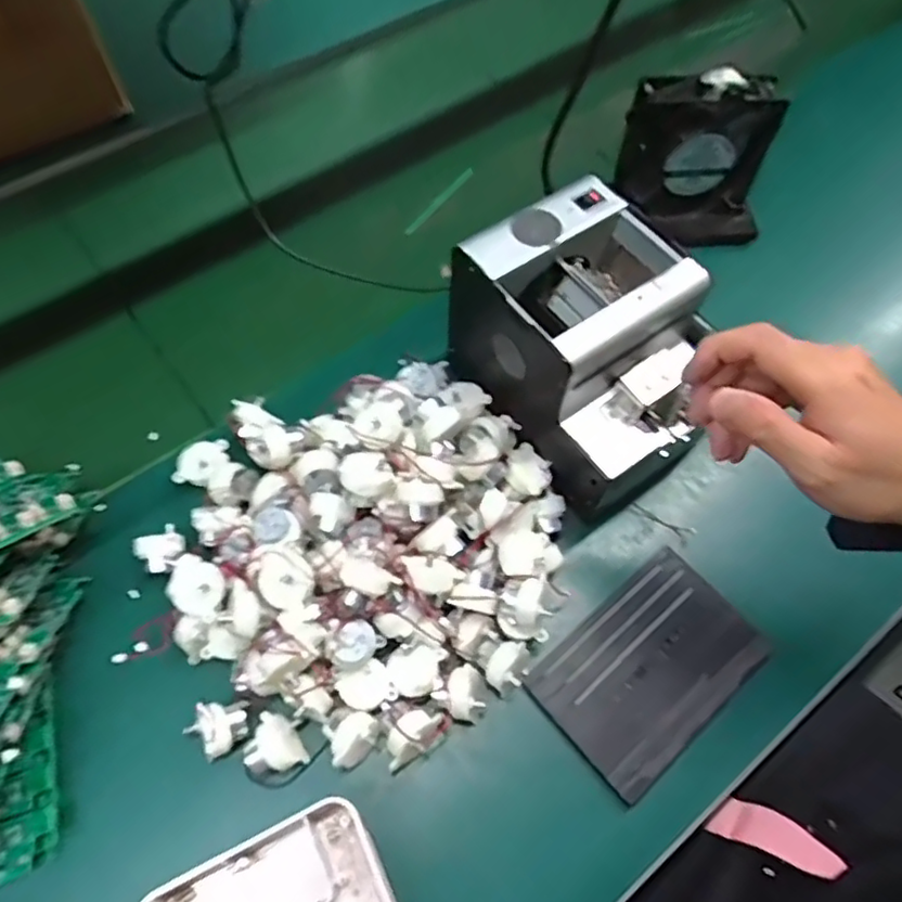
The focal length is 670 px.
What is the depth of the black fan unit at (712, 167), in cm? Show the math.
Opposite edges: (714, 67), (714, 246)
Physical size ≈ 16.2 cm
Apparent size = 246 − 67 = 179 px
Distance from the camera = focal length × physical size ÷ apparent size = 670 × 16.2 ÷ 179 = 60.6 cm
